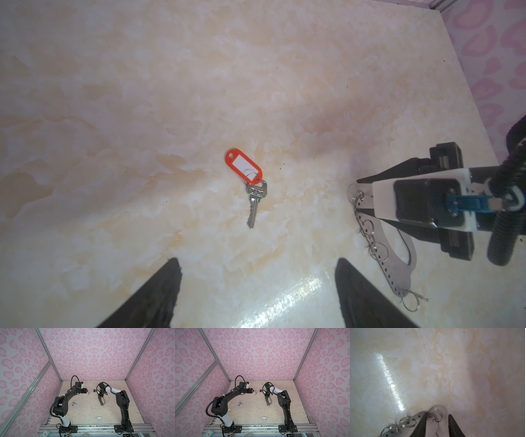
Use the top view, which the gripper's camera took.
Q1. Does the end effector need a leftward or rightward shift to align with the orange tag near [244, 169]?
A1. left

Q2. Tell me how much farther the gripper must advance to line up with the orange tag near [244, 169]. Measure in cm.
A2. 12.5

